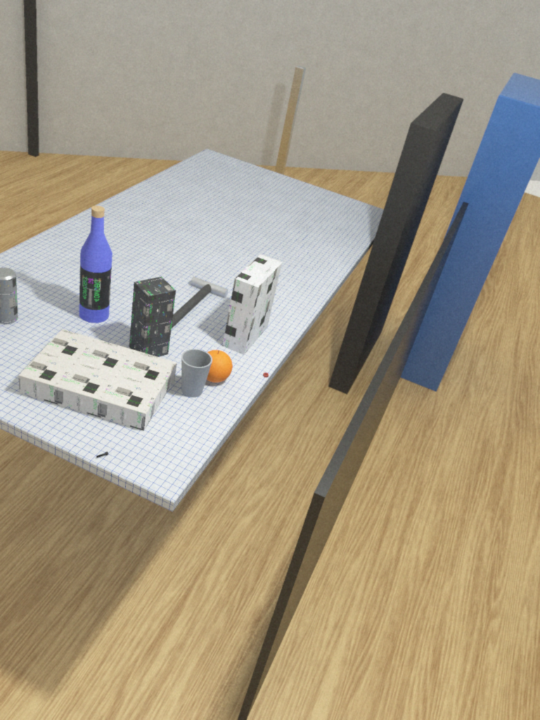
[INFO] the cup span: 0.11 m
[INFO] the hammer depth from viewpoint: 1.83 m
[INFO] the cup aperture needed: 0.06 m
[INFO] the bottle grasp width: 0.07 m
